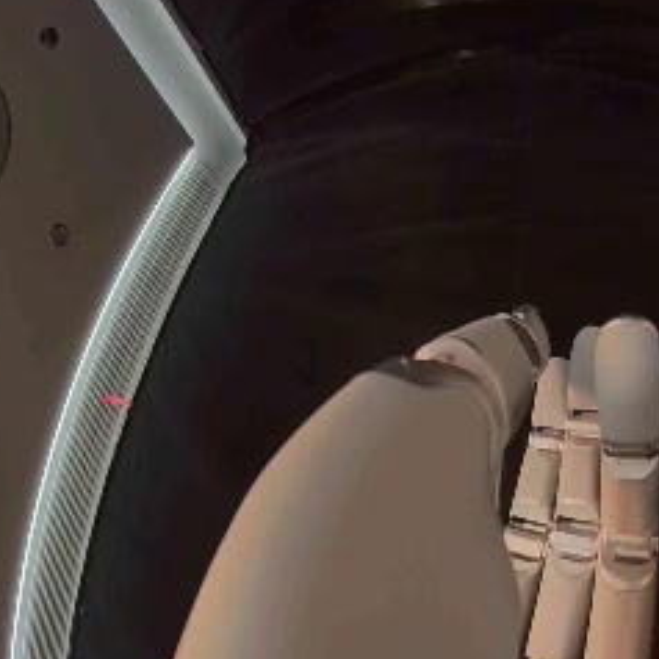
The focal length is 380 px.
Q1. Is it point (x=328, y=167) or point (x=289, y=364) that's farther from the camera?
A1. point (x=328, y=167)

Q2. If you measured from the camera, how much farther would point (x=247, y=192) be than point (x=629, y=170)?
A2. 0.889 m

Q3. From the camera, how far is point (x=142, y=469)?
A3. 1.190 m

Q4. Find the distance between point (x=239, y=159) and the camera.
A4. 1.698 m

Q5. Using depth, how far is point (x=413, y=272) from point (x=328, y=167)?
A5. 0.566 m

Q6. So how far away from us is point (x=413, y=272) in this picture?
A6. 0.850 m

